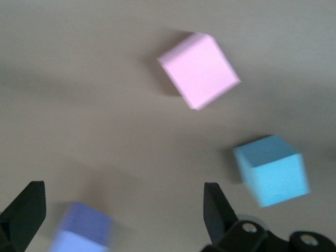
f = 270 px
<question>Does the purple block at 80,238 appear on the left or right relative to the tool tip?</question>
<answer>Left.</answer>
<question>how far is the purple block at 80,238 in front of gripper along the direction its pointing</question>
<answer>17.2 centimetres.</answer>
